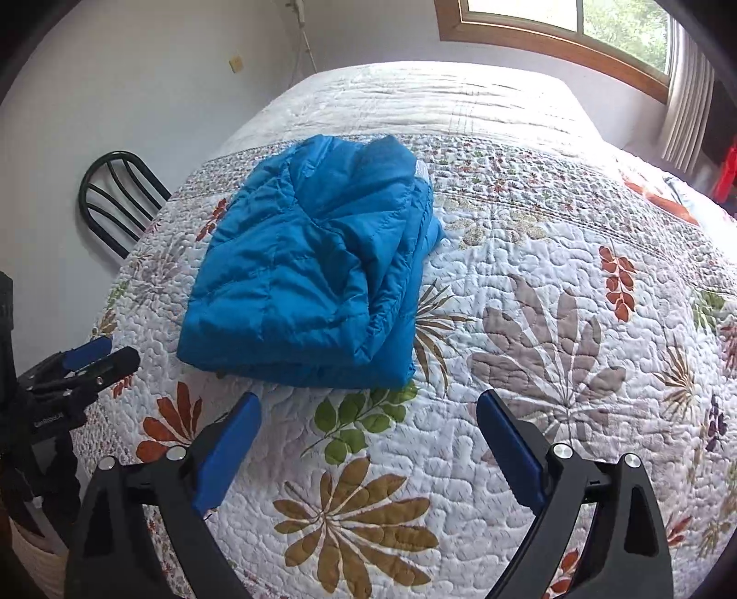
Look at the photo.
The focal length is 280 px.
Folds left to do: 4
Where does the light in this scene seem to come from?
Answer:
Daylight from the window
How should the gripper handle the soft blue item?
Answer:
Grip an edge gently, without snagging it
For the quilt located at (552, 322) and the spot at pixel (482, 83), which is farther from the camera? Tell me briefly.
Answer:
It's the spot at pixel (482, 83).
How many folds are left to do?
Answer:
There are 4 folds left to do.
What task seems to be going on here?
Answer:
Probably folding a padded blue item
